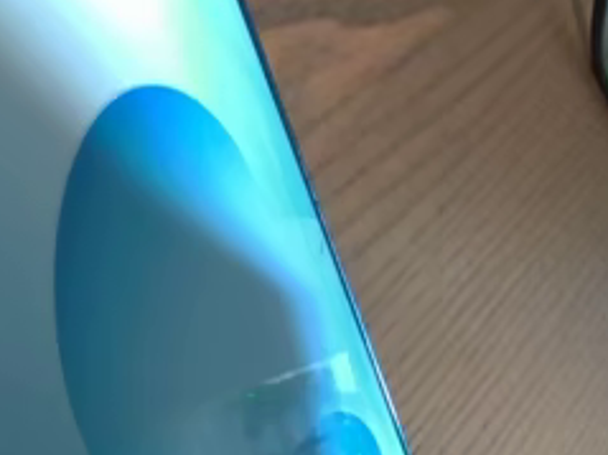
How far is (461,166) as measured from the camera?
0.528 feet

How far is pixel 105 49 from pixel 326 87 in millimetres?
48

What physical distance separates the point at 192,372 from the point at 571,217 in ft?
0.444

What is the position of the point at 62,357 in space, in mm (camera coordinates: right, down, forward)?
(-24, 13, 81)

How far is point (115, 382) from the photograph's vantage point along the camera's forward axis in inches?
3.39

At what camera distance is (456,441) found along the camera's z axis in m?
0.167

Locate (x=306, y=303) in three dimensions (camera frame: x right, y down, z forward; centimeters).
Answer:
(0.0, 1.0, 11.0)

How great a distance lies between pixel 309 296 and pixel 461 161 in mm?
62

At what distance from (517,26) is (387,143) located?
0.173 ft

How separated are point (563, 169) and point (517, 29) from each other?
0.130 ft

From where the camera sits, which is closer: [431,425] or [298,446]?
[298,446]

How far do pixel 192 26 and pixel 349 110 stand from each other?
4.3 centimetres

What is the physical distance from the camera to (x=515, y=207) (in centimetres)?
18.0

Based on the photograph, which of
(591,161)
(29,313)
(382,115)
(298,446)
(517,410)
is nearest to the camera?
(29,313)

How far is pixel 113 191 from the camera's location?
0.086m

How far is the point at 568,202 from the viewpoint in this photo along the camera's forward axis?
7.91 inches

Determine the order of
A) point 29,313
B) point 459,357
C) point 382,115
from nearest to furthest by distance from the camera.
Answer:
point 29,313 < point 382,115 < point 459,357

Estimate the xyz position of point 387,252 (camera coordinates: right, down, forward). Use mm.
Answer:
(14, 4, 144)

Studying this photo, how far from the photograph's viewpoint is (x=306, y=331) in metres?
0.110

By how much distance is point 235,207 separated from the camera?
0.329ft

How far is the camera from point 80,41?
8.3 cm

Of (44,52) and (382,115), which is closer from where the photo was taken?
(44,52)

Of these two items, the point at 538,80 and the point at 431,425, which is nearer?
the point at 431,425
